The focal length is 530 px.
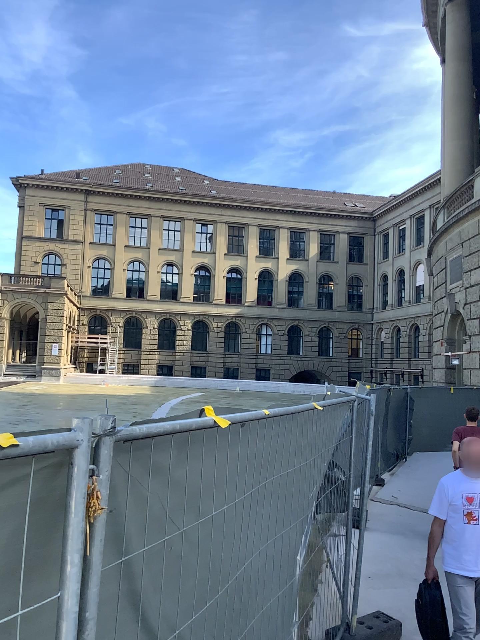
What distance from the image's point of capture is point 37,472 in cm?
111

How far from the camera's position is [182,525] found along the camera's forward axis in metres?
1.89

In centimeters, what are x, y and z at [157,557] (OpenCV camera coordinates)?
(-28, 85, 185)

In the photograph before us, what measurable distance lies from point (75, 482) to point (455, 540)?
3.33m

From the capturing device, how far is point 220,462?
2086mm

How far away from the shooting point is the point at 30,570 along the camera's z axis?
122 centimetres

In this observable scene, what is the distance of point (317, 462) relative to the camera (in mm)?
3219

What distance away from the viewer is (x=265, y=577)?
2.90 meters

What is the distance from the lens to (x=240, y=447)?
2.21 m

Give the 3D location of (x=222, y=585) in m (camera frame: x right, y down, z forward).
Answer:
(-0.07, 1.16, 2.28)

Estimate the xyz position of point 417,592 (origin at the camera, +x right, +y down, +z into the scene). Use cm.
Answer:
(127, 199, 378)

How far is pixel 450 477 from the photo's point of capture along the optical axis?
12.1ft

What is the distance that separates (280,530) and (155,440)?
152cm

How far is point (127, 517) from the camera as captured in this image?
1454 mm
